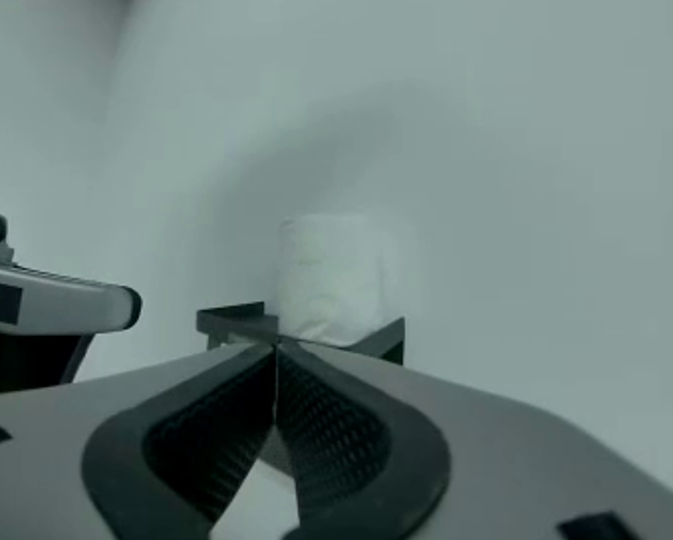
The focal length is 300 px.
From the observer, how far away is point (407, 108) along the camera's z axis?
10.47 inches

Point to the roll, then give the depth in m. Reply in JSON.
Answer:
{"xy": [332, 274], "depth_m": 0.222}

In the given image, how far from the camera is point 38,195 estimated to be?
70.5 centimetres

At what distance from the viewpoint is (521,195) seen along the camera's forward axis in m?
0.226

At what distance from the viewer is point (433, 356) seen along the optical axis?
0.270 meters

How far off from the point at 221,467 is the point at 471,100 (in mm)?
300

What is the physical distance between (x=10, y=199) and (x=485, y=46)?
128.5cm

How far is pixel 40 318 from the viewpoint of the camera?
0.361 feet

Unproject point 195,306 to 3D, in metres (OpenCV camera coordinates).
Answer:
(-0.222, 0.067, 0.458)

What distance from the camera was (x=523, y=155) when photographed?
0.221 m

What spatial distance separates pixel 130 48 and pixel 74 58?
298 mm

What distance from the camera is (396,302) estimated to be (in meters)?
0.286

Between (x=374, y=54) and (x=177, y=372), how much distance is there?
0.342 metres

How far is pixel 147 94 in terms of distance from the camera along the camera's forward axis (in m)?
0.592

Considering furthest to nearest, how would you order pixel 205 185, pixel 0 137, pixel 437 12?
1. pixel 0 137
2. pixel 205 185
3. pixel 437 12

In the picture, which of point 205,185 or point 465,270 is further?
point 205,185

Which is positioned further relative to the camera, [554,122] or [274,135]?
[274,135]

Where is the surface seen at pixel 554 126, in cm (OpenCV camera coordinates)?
(18.2, -10.3, 20.4)
